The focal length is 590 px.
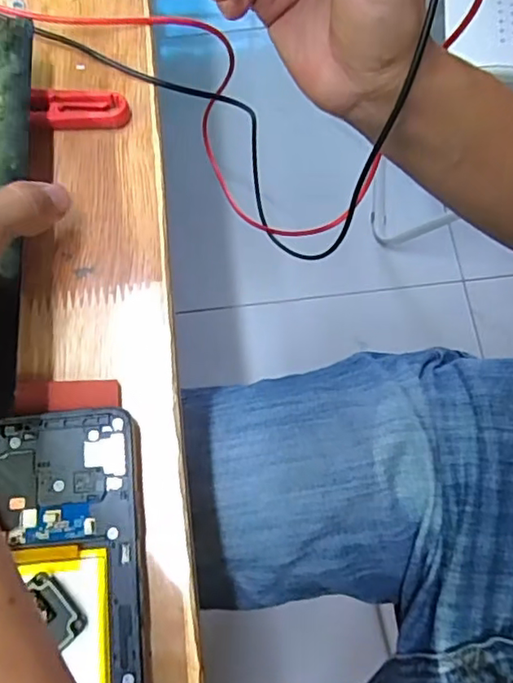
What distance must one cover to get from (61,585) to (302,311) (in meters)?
0.87

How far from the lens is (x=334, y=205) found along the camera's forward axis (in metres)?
1.13

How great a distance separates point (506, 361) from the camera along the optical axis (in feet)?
1.51

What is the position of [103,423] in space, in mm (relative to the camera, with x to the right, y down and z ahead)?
(-66, 34, 249)

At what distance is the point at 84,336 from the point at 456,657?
0.971 feet

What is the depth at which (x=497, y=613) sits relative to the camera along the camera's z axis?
1.284ft

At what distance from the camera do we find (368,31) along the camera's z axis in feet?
0.82

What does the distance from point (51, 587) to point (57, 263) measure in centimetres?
14.5

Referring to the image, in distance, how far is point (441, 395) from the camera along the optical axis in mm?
417

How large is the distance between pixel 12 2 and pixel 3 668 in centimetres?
33.9

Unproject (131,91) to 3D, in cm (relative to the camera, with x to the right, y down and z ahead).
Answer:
(-6.9, -13.7, 30.8)

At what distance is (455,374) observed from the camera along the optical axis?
0.44 meters

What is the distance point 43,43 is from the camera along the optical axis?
311mm

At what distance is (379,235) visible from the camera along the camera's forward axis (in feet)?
3.46

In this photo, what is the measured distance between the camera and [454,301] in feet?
3.61

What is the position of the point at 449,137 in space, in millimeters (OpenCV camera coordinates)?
(98, -107, 305)

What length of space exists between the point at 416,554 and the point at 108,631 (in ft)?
0.76

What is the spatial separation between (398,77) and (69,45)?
0.18 m
